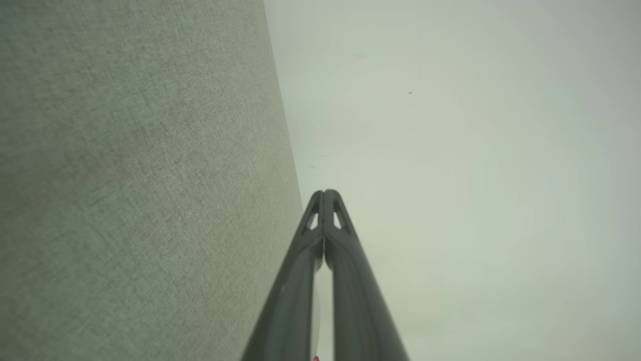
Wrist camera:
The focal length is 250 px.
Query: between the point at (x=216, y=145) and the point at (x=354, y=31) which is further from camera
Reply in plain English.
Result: The point at (x=354, y=31) sits farther back.
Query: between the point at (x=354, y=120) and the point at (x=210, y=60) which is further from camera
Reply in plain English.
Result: The point at (x=354, y=120) sits farther back.
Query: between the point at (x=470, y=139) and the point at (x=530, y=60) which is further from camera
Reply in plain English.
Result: The point at (x=470, y=139) sits farther back.
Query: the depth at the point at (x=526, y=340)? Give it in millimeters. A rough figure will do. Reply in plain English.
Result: Roughly 843 mm.
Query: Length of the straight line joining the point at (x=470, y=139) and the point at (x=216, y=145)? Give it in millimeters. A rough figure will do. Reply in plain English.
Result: They're about 572 mm apart.
